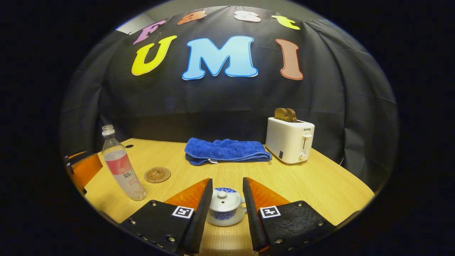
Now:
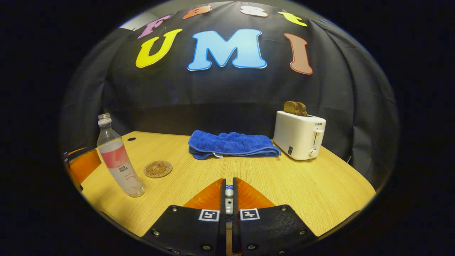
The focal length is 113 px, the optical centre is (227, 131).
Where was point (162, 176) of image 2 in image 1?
[162, 181]
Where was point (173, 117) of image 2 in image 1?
[169, 124]
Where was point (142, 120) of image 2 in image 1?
[138, 128]
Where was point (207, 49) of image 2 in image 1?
[201, 57]
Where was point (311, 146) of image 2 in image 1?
[301, 150]
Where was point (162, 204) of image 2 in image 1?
hidden
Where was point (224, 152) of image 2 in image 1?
[219, 158]
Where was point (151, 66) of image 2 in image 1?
[147, 74]
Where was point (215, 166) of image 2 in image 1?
[211, 171]
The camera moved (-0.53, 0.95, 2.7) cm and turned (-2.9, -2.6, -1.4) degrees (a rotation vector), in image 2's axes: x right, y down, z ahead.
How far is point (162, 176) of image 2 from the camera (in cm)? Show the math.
Same point in image 1: (162, 181)
Lens distortion: too large to triangulate
Depth ≈ 24.0 cm
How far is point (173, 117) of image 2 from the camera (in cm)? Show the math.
Same point in image 1: (169, 124)
Lens distortion: too large to triangulate
Depth ≈ 55.6 cm
